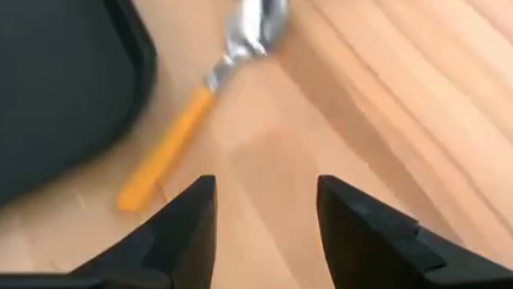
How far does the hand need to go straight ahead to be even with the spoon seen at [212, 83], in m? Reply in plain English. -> In the gripper's forward direction, the gap from the tips to the spoon seen at [212, 83] measures 0.176m.
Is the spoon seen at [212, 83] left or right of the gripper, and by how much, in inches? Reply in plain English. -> The off-center distance of the spoon seen at [212, 83] from the gripper centerline is 1.0in left.
